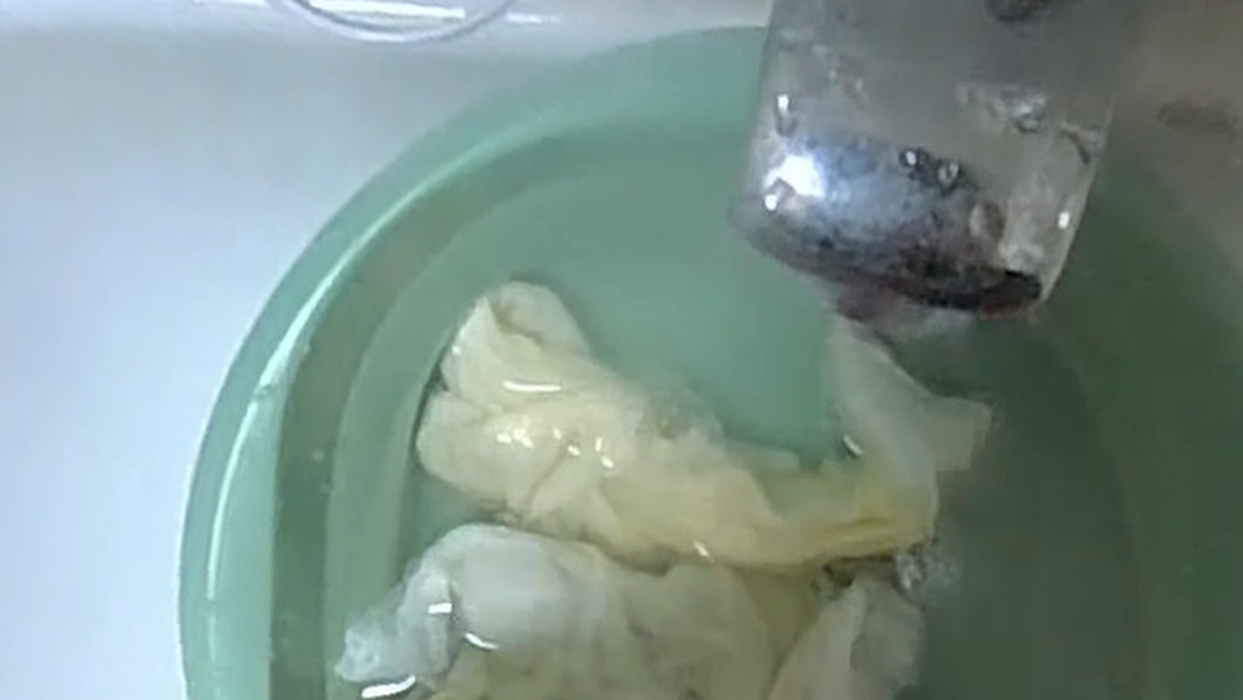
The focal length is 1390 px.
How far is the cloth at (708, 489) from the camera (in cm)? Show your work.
Edges: (428, 399), (967, 465)
Actual size ≈ 13.7 cm
Size in the image = √((967 - 428)² + (465 - 399)²) = 543 px
Distance = focal length · actual size / size in the image = 1390 · 13.7 / 543 = 35.1 cm
